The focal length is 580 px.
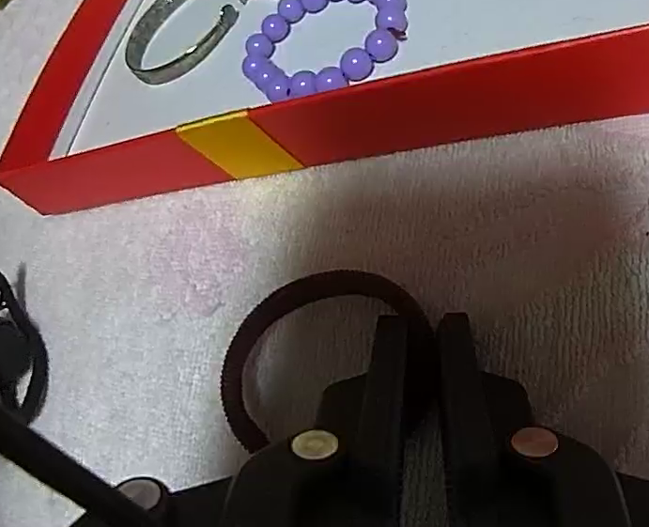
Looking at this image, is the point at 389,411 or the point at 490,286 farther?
the point at 490,286

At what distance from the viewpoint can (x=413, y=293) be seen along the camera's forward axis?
0.135 metres

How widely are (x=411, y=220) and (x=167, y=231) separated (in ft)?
0.288

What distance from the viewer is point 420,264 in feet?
0.449

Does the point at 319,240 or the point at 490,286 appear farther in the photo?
the point at 319,240

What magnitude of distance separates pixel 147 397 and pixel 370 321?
0.074 meters

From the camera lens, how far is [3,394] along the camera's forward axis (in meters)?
0.197

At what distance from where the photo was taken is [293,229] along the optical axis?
16.1 cm

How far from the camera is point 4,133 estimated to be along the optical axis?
0.319 metres

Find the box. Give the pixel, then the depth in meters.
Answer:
(527, 94), 0.122 meters

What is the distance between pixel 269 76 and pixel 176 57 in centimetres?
6.7

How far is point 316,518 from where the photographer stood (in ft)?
0.242

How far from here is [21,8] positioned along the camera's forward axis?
0.462m

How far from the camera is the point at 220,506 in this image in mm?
77

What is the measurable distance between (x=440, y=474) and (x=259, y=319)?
62 mm

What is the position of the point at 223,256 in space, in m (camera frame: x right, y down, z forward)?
(-0.030, -0.002, 0.171)

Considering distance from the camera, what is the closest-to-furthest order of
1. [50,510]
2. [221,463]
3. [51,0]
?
[221,463] → [50,510] → [51,0]

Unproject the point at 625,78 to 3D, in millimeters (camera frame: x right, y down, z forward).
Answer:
(67, -40, 111)
